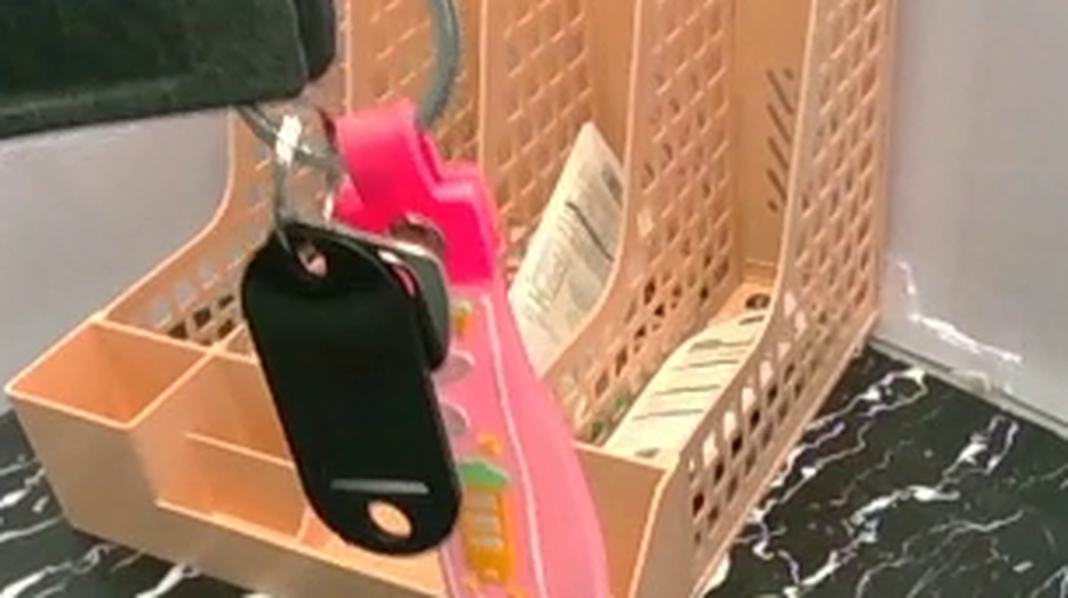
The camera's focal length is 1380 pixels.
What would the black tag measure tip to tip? Approx. 1.7 in
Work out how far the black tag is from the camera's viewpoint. Approx. 6.5 in
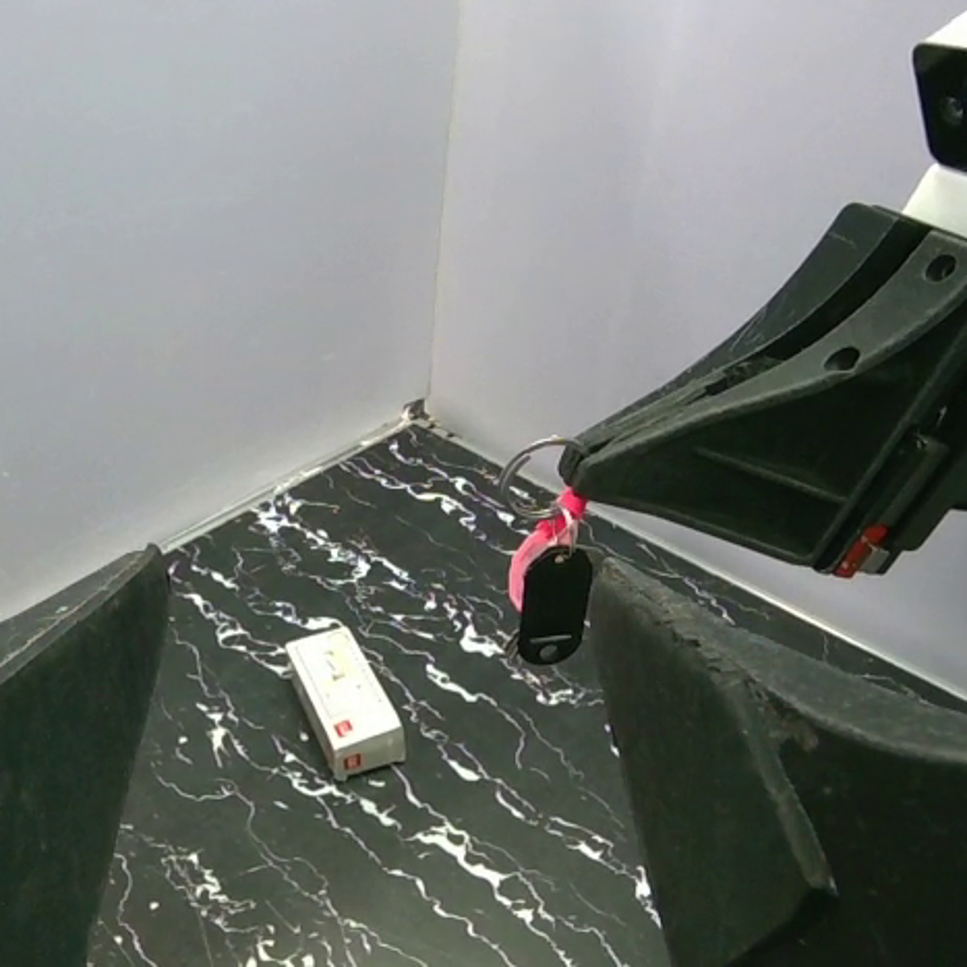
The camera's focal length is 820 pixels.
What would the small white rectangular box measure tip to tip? Approx. 4.6 in
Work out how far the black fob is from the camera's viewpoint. Approx. 10.0 in
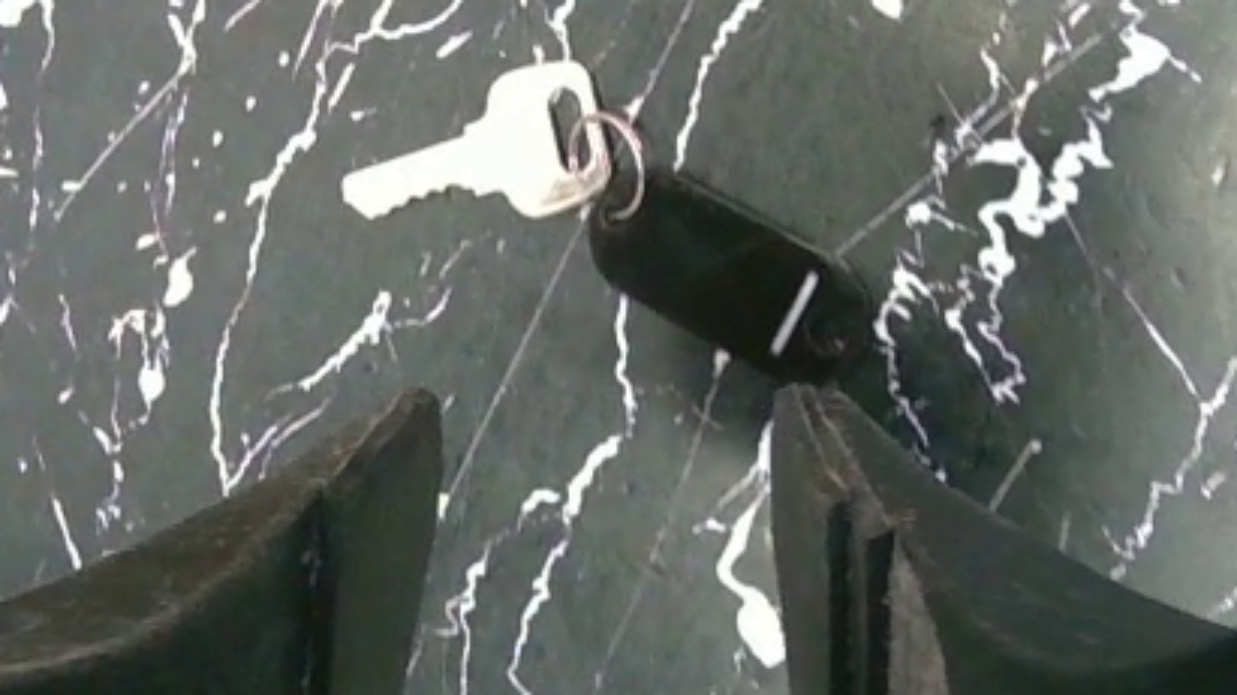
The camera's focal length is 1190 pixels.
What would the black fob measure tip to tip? Approx. 1.9 in
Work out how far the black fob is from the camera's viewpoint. Approx. 7.5 in
